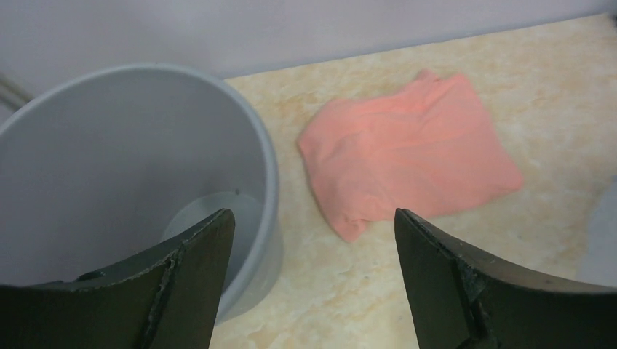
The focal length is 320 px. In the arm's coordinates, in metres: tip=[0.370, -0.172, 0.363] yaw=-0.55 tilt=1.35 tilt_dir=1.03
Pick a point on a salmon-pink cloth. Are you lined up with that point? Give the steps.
Salmon-pink cloth: at (404, 150)
Spot straight below the gripper: (317, 296)
Error right in the image ≈ 0.143 m
Error up in the image ≈ 0.222 m
Image right, in the arm's axes = (cos(yaw), sin(yaw)) = (cos(-0.55), sin(-0.55)) = (0.853, -0.523)
Image up, in the arm's axes = (-sin(yaw), cos(yaw)) = (0.523, 0.853)
Move = error right × image right + error up × image up = 0.143 × (0.853, -0.523) + 0.222 × (0.523, 0.853) = (0.238, 0.115) m
Goal = tip + move = (0.370, -0.172) + (0.238, 0.115) = (0.608, -0.057) m
Length of the move = √(0.238² + 0.115²) = 0.264 m
Lined up (within 0.02 m)? 0.264 ≥ 0.02, so no
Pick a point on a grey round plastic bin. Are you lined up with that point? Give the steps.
Grey round plastic bin: at (137, 150)
Spot straight below the gripper: (317, 296)
Error right in the image ≈ -0.198 m
Error up in the image ≈ 0.130 m
Image right, in the arm's axes = (cos(yaw), sin(yaw)) = (cos(-0.55), sin(-0.55)) = (0.853, -0.523)
Image up, in the arm's axes = (-sin(yaw), cos(yaw)) = (0.523, 0.853)
Move = error right × image right + error up × image up = -0.198 × (0.853, -0.523) + 0.130 × (0.523, 0.853) = (-0.101, 0.214) m
Goal = tip + move = (0.370, -0.172) + (-0.101, 0.214) = (0.269, 0.042) m
Length of the move = √((-0.101)² + 0.214²) = 0.237 m
Lined up (within 0.02 m)? 0.237 ≥ 0.02, so no
